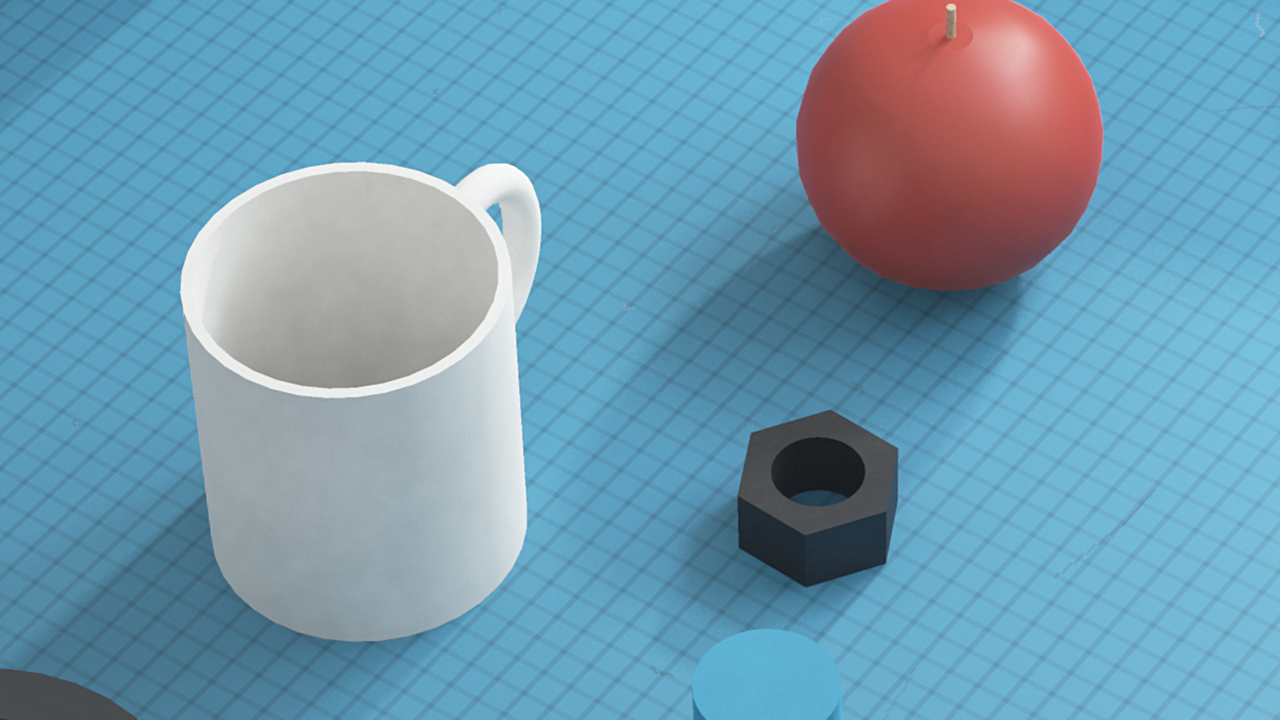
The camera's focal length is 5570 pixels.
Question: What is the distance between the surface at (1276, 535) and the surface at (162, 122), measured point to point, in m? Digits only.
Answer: 0.34

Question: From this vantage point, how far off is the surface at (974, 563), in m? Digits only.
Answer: 1.43

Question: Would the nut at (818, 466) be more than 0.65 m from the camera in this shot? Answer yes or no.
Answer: Yes.

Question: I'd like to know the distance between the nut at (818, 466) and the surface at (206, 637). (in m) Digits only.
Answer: 0.16

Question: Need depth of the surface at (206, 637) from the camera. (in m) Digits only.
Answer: 1.42

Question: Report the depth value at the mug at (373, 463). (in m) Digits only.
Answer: 1.37

